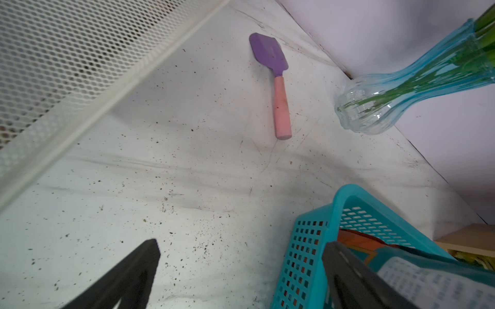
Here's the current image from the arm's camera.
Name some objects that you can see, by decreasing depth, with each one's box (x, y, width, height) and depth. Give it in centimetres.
- purple spatula: [249, 33, 43, 107]; 32.7 cm
- blue glass vase: [335, 19, 160, 115]; 32.5 cm
- teal plastic basket: [271, 184, 182, 125]; 19.6 cm

